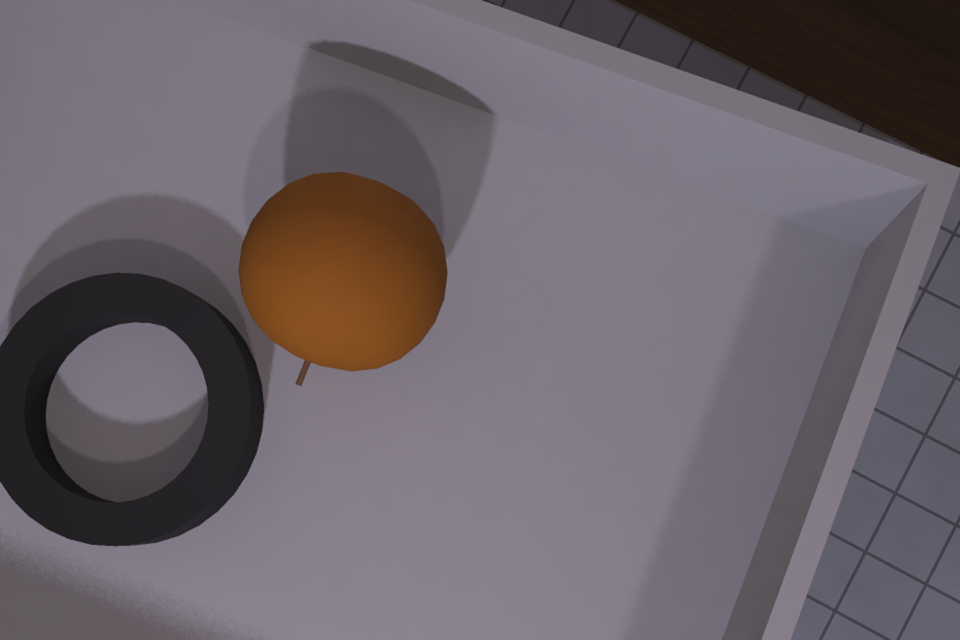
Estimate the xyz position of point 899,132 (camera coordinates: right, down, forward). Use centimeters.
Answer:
(37.5, -16.7, 132.8)

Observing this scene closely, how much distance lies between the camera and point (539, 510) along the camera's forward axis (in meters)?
0.604

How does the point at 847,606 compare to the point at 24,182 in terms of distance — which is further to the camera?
the point at 24,182

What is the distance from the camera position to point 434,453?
0.611m

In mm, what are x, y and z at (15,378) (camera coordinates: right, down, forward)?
(-189, 24, 605)

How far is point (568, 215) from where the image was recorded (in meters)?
0.620

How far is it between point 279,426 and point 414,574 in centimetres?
8.3

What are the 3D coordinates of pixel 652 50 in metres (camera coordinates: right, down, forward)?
(0.073, -0.114, 0.630)

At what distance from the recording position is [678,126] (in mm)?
540

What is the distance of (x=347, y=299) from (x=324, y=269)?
1.4 cm

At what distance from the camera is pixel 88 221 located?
63.6 cm

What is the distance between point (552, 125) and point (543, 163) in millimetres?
21

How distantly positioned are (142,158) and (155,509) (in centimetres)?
15.3

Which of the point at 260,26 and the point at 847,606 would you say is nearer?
the point at 847,606

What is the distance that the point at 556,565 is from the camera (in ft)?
1.971

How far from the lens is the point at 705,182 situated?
23.76 inches

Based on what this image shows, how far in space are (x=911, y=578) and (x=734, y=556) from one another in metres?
0.070

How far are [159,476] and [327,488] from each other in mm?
71

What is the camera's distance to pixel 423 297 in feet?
1.839

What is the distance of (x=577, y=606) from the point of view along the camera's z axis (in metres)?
0.598
